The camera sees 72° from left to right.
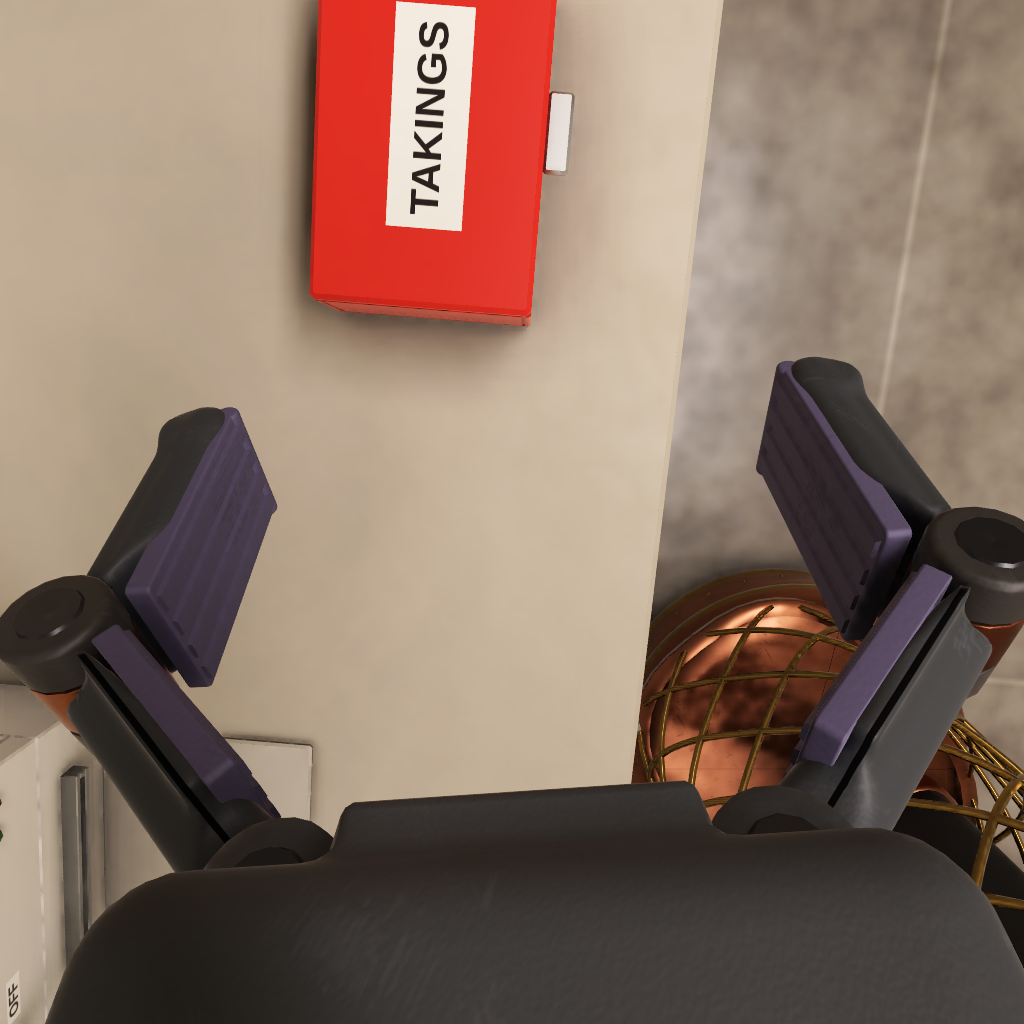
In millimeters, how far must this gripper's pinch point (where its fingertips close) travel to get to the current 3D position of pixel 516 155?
186

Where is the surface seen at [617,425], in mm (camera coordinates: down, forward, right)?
(-42, 341, 51)

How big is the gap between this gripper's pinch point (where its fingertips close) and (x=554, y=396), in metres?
0.209

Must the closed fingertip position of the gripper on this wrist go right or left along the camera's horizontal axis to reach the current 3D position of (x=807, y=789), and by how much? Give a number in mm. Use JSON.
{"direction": "right", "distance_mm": 33}

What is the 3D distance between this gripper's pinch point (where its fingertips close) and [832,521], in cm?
5.9

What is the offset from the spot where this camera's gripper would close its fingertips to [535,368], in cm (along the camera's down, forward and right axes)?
(-5.4, 20.2, 1.2)

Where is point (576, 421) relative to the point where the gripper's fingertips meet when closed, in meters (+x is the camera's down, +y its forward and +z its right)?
(-0.029, 0.205, 0.031)

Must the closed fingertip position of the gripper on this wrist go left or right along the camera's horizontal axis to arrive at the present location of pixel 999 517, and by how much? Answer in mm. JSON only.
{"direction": "right", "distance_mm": 64}

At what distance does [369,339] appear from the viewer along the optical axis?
33.6 centimetres

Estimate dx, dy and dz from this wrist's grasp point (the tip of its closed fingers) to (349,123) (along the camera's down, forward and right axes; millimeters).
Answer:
(-135, 139, -62)

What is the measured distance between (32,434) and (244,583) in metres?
0.295

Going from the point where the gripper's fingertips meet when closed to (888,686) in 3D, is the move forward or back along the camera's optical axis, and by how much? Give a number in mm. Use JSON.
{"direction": "back", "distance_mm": 58}

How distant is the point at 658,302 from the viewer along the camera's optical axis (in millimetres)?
331

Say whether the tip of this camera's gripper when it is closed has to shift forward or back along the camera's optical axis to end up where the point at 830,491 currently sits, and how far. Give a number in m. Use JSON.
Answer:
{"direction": "back", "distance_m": 0.026}

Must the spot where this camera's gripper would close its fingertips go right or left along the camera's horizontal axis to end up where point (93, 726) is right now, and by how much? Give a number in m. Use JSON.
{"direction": "left", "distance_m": 0.053}

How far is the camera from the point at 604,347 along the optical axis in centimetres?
33.5

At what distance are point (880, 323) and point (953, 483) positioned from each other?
1.016 feet

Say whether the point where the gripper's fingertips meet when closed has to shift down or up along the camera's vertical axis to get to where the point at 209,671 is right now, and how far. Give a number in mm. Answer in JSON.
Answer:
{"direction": "down", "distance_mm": 40}

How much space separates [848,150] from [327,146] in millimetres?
1161

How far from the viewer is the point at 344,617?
1.180 feet
